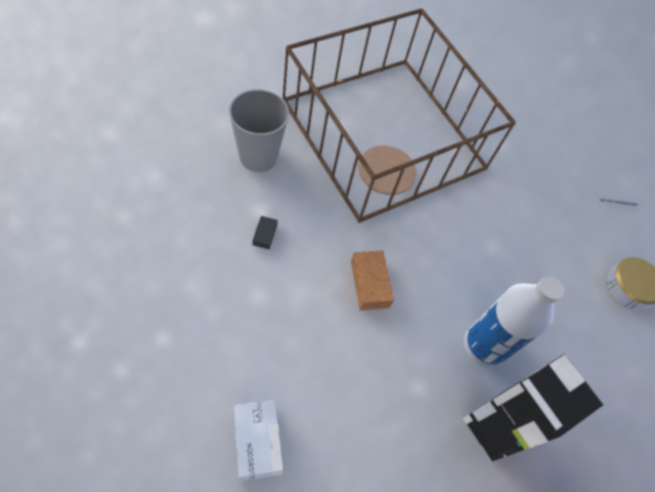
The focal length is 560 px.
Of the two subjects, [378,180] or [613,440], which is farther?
[378,180]

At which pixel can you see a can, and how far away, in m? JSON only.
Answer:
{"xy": [636, 284], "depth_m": 0.888}

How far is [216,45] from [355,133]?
325 mm

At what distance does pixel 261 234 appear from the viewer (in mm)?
871

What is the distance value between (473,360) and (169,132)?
2.049ft

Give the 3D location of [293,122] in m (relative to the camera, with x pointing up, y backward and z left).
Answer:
(0.222, -1.006, 0.062)

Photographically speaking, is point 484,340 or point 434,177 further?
point 434,177

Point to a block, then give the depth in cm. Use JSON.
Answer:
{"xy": [264, 233], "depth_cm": 87.3}

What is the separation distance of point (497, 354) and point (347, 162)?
1.358 ft

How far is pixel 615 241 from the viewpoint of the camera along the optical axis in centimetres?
96.8

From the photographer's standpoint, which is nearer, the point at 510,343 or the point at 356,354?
the point at 510,343

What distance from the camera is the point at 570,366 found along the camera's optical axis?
2.069ft

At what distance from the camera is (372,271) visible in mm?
846

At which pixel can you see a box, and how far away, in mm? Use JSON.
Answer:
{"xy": [258, 440], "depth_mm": 703}

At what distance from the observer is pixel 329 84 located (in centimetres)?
104.8

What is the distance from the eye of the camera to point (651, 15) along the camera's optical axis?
1.289m

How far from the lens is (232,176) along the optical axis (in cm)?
93.5

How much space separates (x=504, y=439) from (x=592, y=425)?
19.1 centimetres

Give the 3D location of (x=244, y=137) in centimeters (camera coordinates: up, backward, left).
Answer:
(16.5, -85.6, 12.7)

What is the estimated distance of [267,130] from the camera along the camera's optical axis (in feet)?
3.101

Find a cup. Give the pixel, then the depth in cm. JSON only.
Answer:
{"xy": [258, 119], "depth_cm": 92.8}
